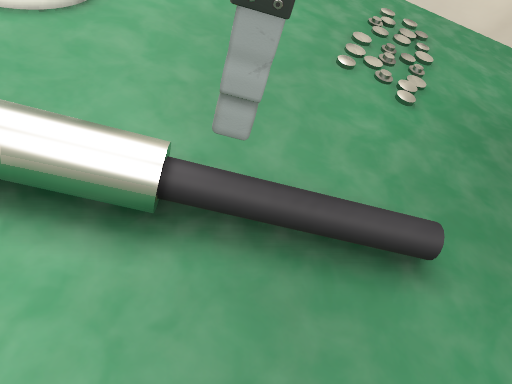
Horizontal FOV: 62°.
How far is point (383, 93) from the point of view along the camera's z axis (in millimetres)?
531

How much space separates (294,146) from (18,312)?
0.886 feet

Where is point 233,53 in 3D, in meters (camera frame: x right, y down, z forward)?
(-0.010, -0.062, 0.190)

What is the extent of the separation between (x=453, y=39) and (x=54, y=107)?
25.39 inches

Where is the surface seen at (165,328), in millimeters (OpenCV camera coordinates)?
(-56, 85, 263)

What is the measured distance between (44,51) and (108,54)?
60 mm

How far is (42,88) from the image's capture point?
380mm

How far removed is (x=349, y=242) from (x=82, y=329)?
20.9 cm

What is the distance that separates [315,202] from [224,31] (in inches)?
12.50

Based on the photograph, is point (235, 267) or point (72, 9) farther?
point (72, 9)

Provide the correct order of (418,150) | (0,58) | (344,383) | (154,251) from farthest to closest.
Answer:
(418,150) → (0,58) → (154,251) → (344,383)

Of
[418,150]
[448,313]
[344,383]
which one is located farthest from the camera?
[418,150]

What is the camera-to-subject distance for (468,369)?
29.7 cm

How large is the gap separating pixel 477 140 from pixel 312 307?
0.344 meters

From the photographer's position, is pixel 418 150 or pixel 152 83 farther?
pixel 418 150

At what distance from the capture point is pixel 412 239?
0.323 meters

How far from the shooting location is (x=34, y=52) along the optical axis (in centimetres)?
41.2

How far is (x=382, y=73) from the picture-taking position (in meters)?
0.546

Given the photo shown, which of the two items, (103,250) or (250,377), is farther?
(103,250)

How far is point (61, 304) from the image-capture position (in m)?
0.257

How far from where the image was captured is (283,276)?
12.22 inches

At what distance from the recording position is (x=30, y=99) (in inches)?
14.45

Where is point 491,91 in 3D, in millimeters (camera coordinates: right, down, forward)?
(343, -146, 615)
